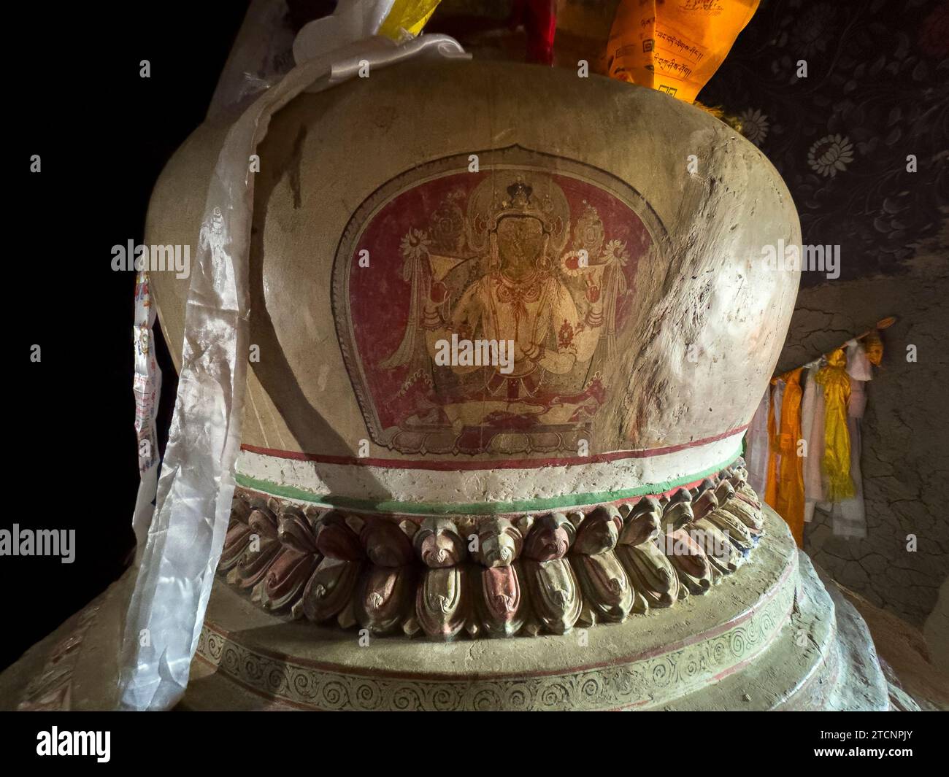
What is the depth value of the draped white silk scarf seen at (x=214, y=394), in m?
roughly 0.97 m
